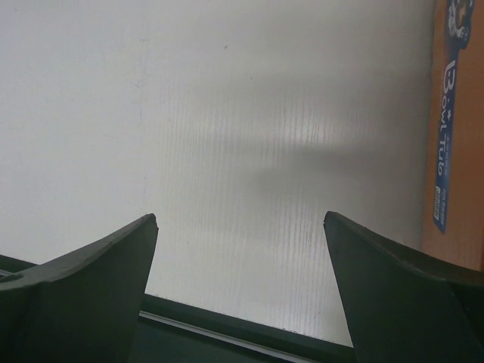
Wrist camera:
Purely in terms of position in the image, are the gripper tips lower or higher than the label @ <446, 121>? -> Lower.
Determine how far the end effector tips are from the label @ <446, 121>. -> 4.6 inches.
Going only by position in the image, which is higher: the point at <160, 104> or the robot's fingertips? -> The point at <160, 104>.
